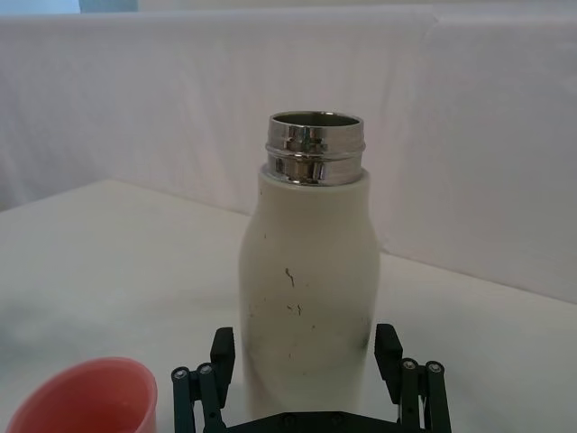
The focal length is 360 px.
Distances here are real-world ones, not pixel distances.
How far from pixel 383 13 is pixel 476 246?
28.7cm

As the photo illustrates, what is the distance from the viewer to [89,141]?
0.706 metres

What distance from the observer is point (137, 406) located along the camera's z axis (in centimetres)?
21.2

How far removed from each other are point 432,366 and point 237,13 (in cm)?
47.8

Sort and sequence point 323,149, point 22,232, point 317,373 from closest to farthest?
point 323,149, point 317,373, point 22,232

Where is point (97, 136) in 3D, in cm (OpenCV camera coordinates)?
(-37.7, -16.7, 68.7)

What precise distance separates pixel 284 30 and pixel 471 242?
0.344 metres

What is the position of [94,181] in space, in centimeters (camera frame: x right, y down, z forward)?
(-42.3, -8.7, 75.6)

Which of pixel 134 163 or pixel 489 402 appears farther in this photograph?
pixel 134 163

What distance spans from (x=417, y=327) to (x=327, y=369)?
0.751ft

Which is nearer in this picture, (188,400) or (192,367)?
(188,400)

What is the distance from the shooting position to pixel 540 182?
0.366 meters

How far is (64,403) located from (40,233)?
42.9cm

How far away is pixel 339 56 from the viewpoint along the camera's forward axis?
413mm

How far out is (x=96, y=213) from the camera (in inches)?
23.73

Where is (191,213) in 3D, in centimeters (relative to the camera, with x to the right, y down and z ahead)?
(-17.1, -1.5, 60.8)

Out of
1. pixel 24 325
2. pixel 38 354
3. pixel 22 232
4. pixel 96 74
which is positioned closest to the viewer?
pixel 38 354

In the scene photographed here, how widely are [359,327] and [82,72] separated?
69.9cm

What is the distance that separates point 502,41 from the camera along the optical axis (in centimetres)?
33.7

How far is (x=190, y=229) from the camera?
0.550 metres

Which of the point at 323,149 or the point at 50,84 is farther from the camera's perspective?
the point at 50,84

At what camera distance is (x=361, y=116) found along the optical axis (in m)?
0.427

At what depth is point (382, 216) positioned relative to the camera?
0.468 m
